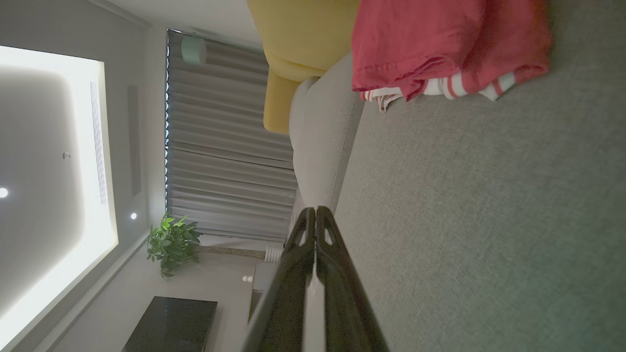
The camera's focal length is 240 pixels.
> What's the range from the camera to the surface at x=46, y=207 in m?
Somewhere near 2.17 m.
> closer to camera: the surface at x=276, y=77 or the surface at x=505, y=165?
Looks like the surface at x=505, y=165.
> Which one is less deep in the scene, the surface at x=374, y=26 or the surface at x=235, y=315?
The surface at x=374, y=26 is closer.
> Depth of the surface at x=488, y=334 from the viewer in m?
I'd estimate 0.12 m.
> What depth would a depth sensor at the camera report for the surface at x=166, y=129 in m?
3.40 m, roughly.
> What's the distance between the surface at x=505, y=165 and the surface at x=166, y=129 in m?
Roughly 4.06 m in a straight line.
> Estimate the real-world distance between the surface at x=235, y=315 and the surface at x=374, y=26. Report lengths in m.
Around 3.15 m, point to point.
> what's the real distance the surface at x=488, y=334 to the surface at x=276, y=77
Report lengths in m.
Around 2.77 m, point to point.
